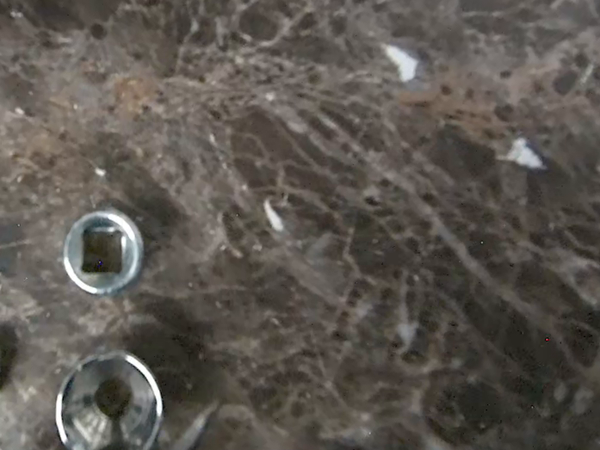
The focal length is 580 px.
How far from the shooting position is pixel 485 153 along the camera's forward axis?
0.419ft

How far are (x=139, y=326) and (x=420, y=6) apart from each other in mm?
82

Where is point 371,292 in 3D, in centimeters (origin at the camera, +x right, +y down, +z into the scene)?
(1.2, 1.2, 11.9)

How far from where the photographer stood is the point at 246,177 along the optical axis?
114mm

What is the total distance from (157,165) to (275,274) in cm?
3.0

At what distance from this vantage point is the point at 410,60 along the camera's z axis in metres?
0.12

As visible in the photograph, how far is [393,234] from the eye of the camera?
0.12m

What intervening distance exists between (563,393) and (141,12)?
103 mm

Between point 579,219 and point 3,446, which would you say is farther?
point 579,219

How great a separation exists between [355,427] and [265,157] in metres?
0.05

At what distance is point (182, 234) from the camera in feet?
0.36

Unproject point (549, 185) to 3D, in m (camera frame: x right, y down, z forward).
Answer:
(0.045, -0.008, 0.130)

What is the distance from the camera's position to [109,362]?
92 mm

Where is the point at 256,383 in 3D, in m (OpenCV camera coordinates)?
(-0.009, 0.027, 0.112)

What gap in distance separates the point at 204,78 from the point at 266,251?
1.34 inches

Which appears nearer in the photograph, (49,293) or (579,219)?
(49,293)

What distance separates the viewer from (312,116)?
0.12 metres

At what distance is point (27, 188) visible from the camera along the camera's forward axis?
0.10 metres

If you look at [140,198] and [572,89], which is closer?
[140,198]

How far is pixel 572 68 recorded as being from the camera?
0.439ft

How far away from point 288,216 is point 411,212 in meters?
0.02
